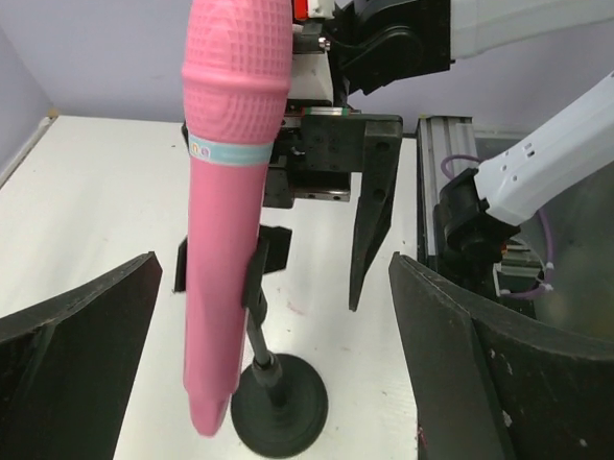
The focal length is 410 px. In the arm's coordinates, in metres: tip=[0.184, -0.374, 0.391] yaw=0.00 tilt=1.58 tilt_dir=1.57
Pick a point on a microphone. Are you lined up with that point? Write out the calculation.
Microphone: pixel (236, 71)
Going straight down, the gripper lands at: (309, 456)
Offset right in the picture ≈ -0.011 m
Offset up in the picture ≈ 0.055 m
Picture right, in the arm's axes = (cos(yaw), sin(yaw)) = (cos(0.00), sin(0.00)) = (1.000, 0.000)
Picture up, in the arm's axes = (-sin(yaw), cos(yaw)) = (0.000, 1.000)
Move = offset right * picture right + offset up * picture up = -0.011 * (1.000, 0.000) + 0.055 * (0.000, 1.000) = (-0.011, 0.055) m
Goal = tip + move = (0.184, -0.374) + (-0.011, 0.055) = (0.173, -0.319) m
Length of the move = sqrt((-0.011)^2 + 0.055^2) = 0.056 m
Lined up (within 0.02 m)? 0.056 >= 0.02, so no
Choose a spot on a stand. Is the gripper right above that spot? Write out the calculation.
Stand: pixel (280, 400)
Going straight down, the gripper lands at: (309, 456)
Offset right in the picture ≈ -0.031 m
Offset up in the picture ≈ 0.052 m
Picture right, in the arm's axes = (cos(yaw), sin(yaw)) = (cos(0.00), sin(0.00)) = (1.000, 0.000)
Picture up, in the arm's axes = (-sin(yaw), cos(yaw)) = (0.000, 1.000)
Move = offset right * picture right + offset up * picture up = -0.031 * (1.000, 0.000) + 0.052 * (0.000, 1.000) = (-0.031, 0.052) m
Goal = tip + move = (0.184, -0.374) + (-0.031, 0.052) = (0.153, -0.322) m
Length of the move = sqrt((-0.031)^2 + 0.052^2) = 0.061 m
Lined up (within 0.02 m)? 0.061 >= 0.02, so no
